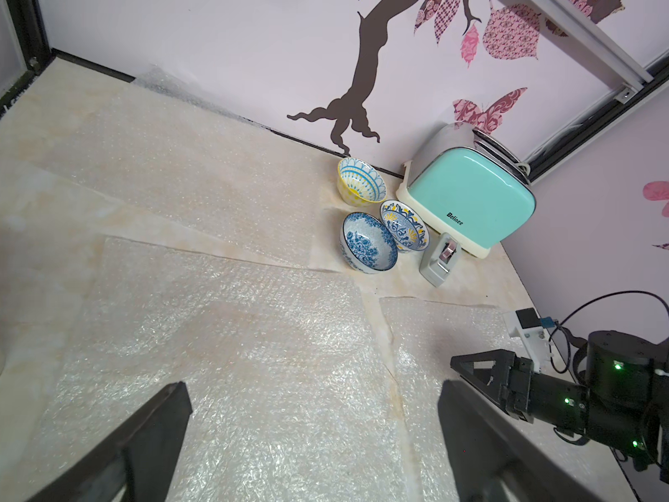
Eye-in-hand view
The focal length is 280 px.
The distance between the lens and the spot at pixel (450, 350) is 522mm.
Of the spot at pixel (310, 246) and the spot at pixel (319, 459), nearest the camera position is the spot at pixel (319, 459).
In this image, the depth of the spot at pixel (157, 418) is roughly 75mm.
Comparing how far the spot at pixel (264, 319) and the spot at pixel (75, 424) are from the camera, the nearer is the spot at pixel (75, 424).
